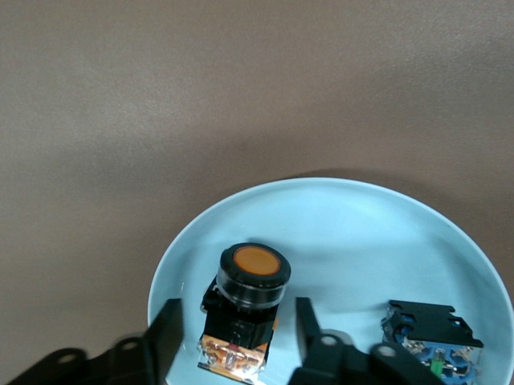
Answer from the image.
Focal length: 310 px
Question: how far from the blue-and-teal switch at column 430, row 341 are the gripper tips right now
A) 35.5 cm
B) 9.1 cm
C) 17.9 cm
Answer: B

Question: Before grasping, in my camera's picture, do I need to go up or down to point straight at the orange switch at column 245, row 310?
A) up
B) down
Answer: A

Question: How far do I need to slide sideways to line up with the orange switch at column 245, row 310?
Answer: Right: 0.4 cm.

Question: depth from camera for the orange switch at column 245, row 310
A) 14.4 cm
B) 22.6 cm
Answer: A

